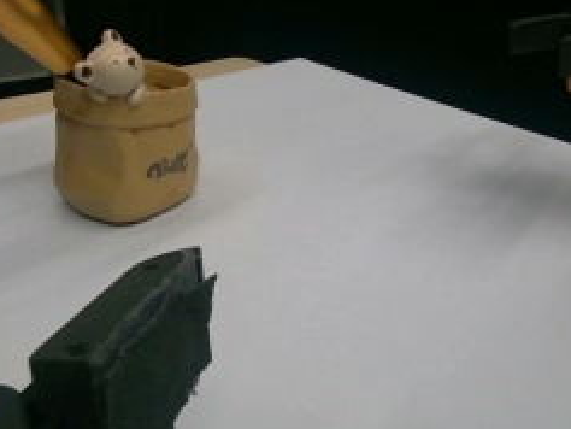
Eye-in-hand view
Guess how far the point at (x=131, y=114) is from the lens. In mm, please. 302 mm, roughly.
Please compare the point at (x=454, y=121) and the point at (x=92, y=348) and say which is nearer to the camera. The point at (x=92, y=348), by the look of it.
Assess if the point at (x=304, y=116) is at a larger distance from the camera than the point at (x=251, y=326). Yes.
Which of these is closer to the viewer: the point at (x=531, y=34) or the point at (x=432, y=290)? Looks like the point at (x=432, y=290).
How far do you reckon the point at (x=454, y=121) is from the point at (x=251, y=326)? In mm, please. Looks like 393 mm.
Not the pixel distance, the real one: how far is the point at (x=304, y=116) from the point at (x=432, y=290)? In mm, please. It comes to 272 mm.
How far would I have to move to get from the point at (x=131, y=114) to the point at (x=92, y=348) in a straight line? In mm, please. That's roughly 251 mm.
